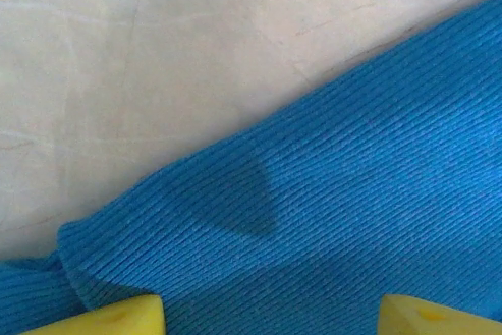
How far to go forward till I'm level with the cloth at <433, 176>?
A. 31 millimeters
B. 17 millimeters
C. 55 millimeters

B. 17 millimeters

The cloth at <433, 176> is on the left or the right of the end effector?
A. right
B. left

A. right

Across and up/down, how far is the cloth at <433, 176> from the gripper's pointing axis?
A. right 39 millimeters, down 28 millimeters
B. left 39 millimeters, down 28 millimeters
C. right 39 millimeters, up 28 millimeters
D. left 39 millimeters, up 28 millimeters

C. right 39 millimeters, up 28 millimeters

